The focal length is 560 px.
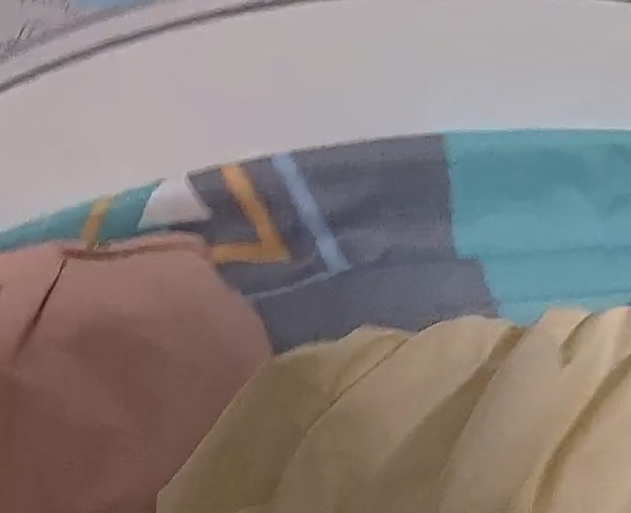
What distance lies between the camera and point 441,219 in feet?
1.083

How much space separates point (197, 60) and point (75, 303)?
151mm

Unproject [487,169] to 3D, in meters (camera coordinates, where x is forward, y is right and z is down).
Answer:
(0.325, 0.101, -0.056)

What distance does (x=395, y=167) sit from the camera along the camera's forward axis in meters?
0.327

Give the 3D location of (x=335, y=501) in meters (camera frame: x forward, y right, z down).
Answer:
(0.117, 0.004, 0.055)

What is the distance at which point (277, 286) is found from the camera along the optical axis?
0.992 ft

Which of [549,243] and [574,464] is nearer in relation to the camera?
[574,464]

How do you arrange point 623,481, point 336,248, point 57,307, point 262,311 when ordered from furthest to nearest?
point 336,248
point 262,311
point 57,307
point 623,481

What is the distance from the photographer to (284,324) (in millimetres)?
265

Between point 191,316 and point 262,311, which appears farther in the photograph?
point 262,311

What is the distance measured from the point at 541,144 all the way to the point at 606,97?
57 millimetres

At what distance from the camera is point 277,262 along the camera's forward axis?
333 millimetres

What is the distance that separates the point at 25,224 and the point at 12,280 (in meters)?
0.102

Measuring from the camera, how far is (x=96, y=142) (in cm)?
31.8

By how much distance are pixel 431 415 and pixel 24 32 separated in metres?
0.304

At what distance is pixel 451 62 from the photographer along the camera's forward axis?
1.005 feet

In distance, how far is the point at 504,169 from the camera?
12.77 inches

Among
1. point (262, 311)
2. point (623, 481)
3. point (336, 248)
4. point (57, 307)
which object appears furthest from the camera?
point (336, 248)

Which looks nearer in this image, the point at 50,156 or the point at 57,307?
the point at 57,307

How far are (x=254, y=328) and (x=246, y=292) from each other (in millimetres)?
63

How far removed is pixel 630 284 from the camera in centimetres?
24.6

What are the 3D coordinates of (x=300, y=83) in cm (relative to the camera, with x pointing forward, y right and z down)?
(31.2, -1.2, -10.1)

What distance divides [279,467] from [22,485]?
9.0 centimetres
